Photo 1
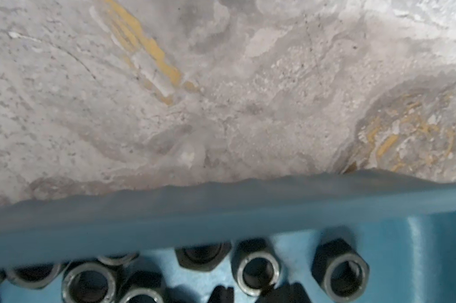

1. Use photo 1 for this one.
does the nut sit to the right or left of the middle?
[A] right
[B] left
A
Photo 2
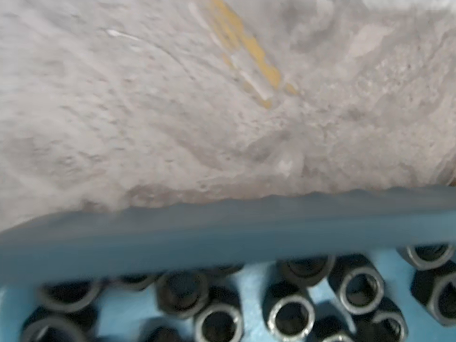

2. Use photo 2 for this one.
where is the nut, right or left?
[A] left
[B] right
B
